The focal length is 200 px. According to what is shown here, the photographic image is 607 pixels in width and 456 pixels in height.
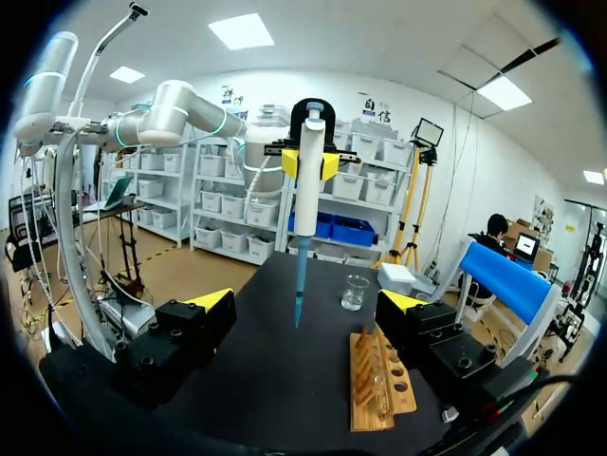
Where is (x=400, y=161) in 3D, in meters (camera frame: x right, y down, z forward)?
(0.913, -0.595, 1.747)

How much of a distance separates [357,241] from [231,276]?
4.320 ft

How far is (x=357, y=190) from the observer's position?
1.796m

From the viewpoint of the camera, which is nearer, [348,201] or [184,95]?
[184,95]

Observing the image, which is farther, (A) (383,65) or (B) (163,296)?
(A) (383,65)

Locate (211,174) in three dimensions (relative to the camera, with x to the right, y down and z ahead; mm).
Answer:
(-1102, -544, 2059)

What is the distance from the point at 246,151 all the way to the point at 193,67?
125.33 inches

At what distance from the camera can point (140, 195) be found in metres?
2.292

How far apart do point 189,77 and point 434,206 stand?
4360mm

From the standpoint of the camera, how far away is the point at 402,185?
7.068ft

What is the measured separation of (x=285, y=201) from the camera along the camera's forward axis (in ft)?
6.479

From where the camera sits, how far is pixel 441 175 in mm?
2154

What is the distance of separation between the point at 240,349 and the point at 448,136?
302.3 cm

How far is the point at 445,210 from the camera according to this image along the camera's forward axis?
2215 mm

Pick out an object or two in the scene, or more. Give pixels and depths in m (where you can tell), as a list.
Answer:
- beaker [355, 293]
- pipette [308, 152]: 0.189 m

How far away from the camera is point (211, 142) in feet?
6.488

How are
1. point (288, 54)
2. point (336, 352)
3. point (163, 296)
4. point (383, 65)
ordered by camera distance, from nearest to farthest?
point (336, 352) → point (163, 296) → point (383, 65) → point (288, 54)

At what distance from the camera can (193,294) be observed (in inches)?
58.00
